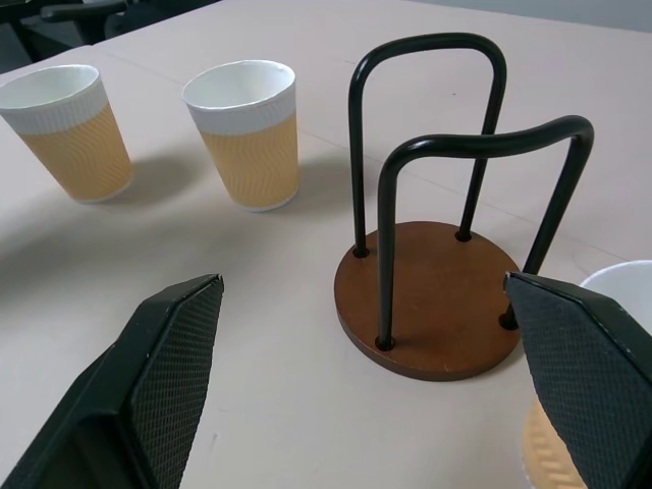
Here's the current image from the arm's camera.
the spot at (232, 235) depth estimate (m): 0.287
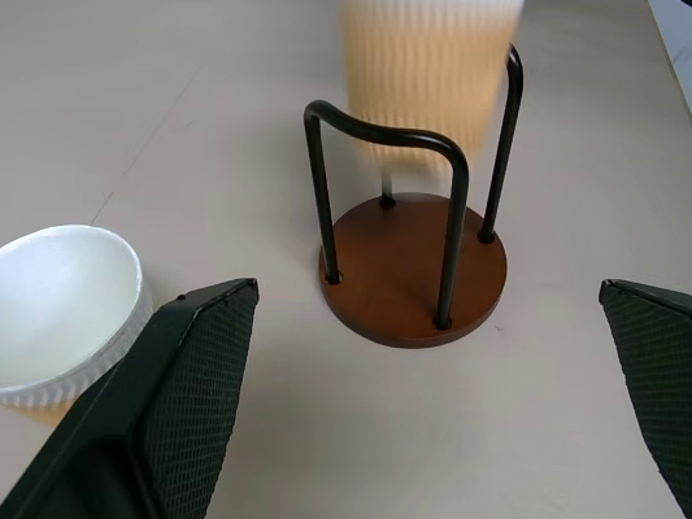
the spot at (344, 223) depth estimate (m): 0.297
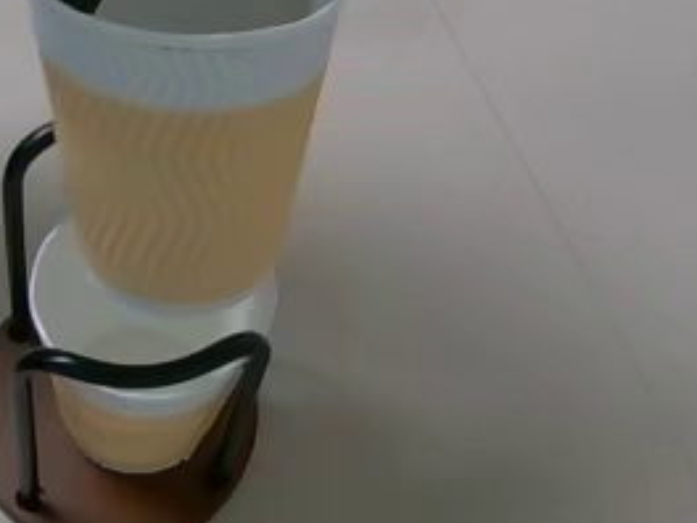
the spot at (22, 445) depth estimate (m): 0.318
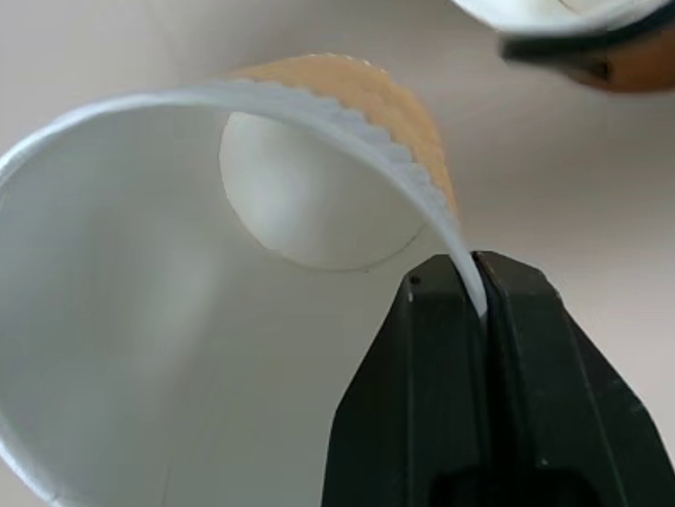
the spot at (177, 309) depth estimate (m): 0.135
